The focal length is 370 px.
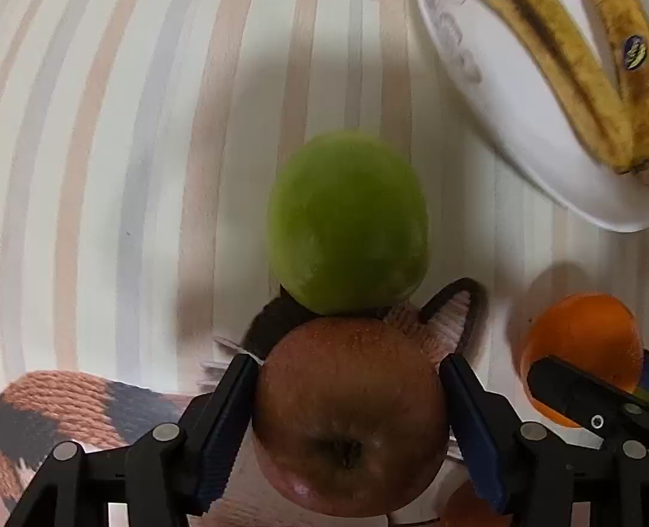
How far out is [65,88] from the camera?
130 millimetres

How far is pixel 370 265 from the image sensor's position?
0.320ft

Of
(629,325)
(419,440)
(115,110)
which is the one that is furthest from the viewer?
(115,110)

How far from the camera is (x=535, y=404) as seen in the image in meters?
0.128

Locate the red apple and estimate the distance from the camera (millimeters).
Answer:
(350, 412), 91 millimeters

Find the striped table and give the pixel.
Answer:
[105, 96]

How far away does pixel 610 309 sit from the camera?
0.117m

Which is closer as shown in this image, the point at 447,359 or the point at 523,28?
the point at 447,359

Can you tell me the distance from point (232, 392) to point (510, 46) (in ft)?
0.683

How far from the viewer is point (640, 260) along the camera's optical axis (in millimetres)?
167

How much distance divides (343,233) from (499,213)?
0.318ft

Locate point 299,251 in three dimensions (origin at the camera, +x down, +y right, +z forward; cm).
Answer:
(-0.3, -0.7, 10.0)

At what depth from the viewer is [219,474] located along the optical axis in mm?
75

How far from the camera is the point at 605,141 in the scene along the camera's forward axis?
0.134m

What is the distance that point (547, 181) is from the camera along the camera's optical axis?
0.424ft

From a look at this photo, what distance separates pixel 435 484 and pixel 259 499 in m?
0.082

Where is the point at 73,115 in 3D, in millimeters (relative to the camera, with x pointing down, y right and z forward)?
(-68, -118, 131)

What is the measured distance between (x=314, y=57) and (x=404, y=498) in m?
0.173

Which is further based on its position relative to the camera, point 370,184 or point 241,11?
point 241,11
